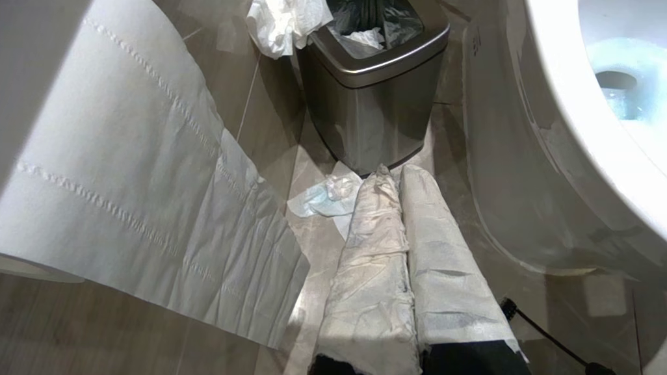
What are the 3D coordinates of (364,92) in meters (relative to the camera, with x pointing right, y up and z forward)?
(0.042, 0.125, 0.565)

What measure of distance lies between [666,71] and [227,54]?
563mm

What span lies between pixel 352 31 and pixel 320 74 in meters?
0.183

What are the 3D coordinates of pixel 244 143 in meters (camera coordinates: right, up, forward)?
(-0.114, 0.055, 0.551)

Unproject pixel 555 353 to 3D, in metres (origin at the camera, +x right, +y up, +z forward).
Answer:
(0.363, -0.273, 0.654)

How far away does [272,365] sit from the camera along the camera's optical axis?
669mm

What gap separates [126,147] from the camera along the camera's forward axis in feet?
0.512

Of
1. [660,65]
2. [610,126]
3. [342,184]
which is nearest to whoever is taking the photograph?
[610,126]

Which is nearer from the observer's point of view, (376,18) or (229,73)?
(229,73)

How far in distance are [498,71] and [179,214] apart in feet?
1.899

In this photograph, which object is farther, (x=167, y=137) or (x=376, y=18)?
(x=376, y=18)

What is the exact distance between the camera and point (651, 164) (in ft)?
1.053

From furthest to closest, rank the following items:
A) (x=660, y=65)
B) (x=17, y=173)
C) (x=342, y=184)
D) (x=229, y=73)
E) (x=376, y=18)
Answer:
(x=342, y=184), (x=376, y=18), (x=660, y=65), (x=229, y=73), (x=17, y=173)

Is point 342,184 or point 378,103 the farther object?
point 342,184

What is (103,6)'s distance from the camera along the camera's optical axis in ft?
0.489

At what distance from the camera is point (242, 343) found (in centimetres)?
59.7

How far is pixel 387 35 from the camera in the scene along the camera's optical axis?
68.5cm

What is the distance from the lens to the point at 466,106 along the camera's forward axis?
858 millimetres

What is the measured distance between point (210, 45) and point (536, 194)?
0.456 m

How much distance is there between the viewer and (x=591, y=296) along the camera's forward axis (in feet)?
2.257

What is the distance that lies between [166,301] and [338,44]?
0.444 m

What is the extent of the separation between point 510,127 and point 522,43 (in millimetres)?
182

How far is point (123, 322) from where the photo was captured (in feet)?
1.076
